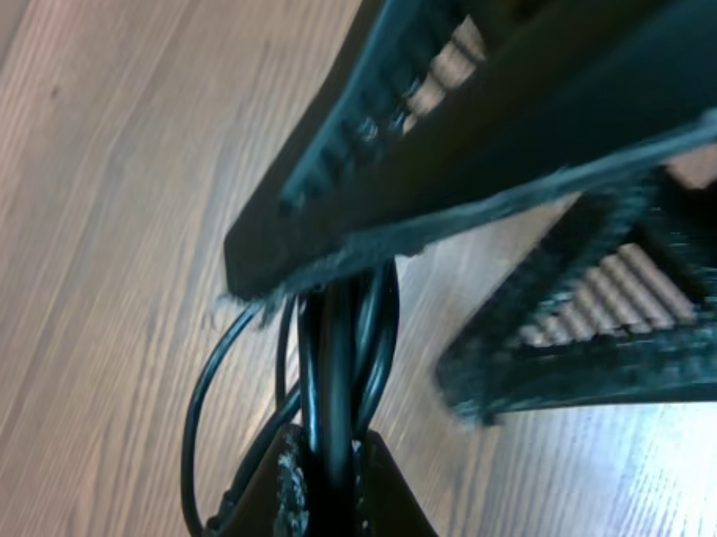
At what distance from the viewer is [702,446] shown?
14.71 inches

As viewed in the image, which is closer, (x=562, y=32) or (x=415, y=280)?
(x=562, y=32)

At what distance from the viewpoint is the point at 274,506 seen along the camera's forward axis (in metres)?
0.064

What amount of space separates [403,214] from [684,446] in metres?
0.413

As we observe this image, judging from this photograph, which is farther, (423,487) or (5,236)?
(5,236)

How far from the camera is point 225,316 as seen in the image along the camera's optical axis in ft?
1.414

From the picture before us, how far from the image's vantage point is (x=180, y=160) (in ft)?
1.493

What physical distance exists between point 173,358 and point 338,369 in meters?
0.382

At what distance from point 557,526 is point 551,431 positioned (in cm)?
6.9

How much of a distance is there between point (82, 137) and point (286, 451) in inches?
19.22

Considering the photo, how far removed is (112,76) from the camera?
476 millimetres

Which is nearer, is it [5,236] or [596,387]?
[596,387]

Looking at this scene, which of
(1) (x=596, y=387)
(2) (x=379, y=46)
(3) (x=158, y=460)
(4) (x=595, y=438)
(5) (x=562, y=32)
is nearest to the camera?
(5) (x=562, y=32)

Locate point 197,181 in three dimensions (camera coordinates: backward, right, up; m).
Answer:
(-0.450, -0.144, 0.078)

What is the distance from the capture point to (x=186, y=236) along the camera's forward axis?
17.51 inches

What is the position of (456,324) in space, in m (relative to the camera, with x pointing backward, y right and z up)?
(-0.406, 0.077, -0.044)

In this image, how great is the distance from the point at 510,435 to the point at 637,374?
31.7 cm

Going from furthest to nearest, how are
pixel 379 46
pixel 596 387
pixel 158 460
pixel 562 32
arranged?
pixel 158 460 → pixel 596 387 → pixel 379 46 → pixel 562 32

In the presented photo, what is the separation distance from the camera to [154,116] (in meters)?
0.464

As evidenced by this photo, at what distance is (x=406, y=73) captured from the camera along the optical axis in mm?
78

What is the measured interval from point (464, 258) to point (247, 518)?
0.367 meters

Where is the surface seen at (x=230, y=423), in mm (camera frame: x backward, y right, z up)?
(-417, -106, -128)

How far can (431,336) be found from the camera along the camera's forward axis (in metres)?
0.407
